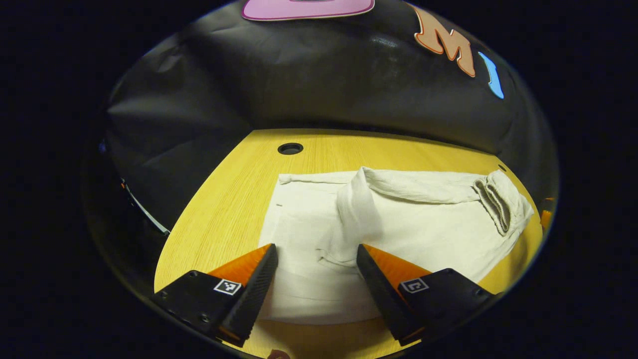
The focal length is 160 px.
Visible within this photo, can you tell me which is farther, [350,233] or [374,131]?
[374,131]

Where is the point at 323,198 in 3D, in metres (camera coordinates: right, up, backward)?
(0.006, -0.022, -0.197)

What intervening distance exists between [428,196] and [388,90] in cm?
27.0

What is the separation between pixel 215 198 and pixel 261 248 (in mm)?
128

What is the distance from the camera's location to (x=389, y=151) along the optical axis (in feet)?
1.047

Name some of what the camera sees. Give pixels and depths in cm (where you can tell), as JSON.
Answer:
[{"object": "trousers", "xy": [423, 225], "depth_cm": 15.5}, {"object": "waistband", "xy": [493, 200]}]

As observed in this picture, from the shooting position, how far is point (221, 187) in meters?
0.216

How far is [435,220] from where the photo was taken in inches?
6.22

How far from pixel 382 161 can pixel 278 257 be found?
25.6 cm

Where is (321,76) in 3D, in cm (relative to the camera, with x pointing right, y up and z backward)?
(0.6, 23.6, -24.4)

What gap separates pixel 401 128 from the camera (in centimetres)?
36.3

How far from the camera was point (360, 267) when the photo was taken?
0.389 feet

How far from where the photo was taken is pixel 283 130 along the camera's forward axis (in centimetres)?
36.7

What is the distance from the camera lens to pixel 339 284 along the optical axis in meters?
0.110

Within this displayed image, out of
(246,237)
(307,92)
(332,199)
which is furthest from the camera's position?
(307,92)

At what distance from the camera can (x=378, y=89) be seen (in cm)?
27.4

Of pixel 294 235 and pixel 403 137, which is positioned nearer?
pixel 294 235

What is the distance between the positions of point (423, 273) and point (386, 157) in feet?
0.879
